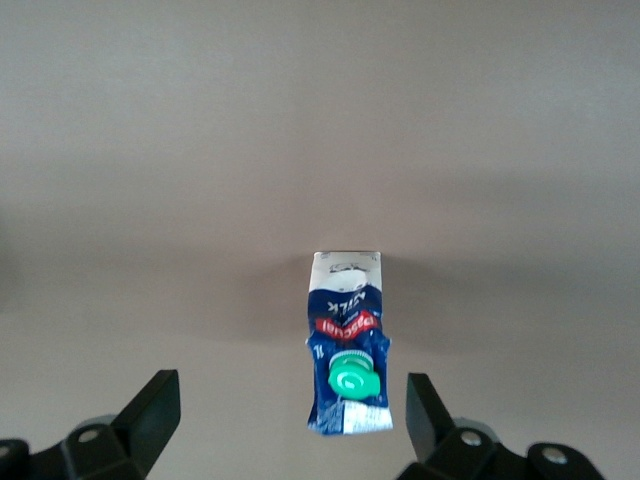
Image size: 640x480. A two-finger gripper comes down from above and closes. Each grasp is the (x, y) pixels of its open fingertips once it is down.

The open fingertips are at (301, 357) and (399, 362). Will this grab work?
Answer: Yes

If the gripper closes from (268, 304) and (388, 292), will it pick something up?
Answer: No

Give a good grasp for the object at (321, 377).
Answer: [[300, 369], [401, 359]]

